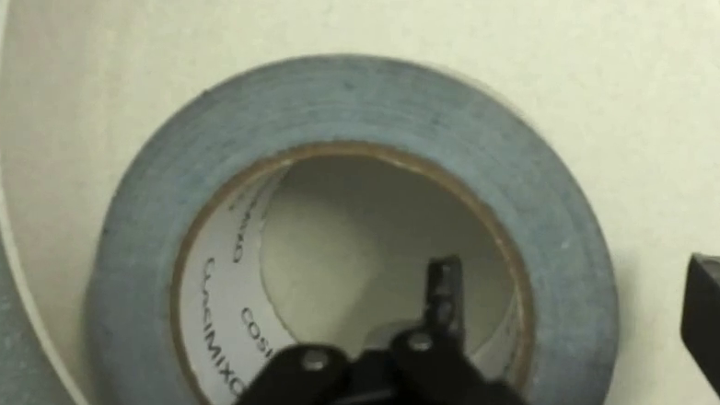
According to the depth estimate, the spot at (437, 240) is 0.200 metres from the camera.
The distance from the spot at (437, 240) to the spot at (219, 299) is 0.064 metres.
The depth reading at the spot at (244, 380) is 0.183 metres.
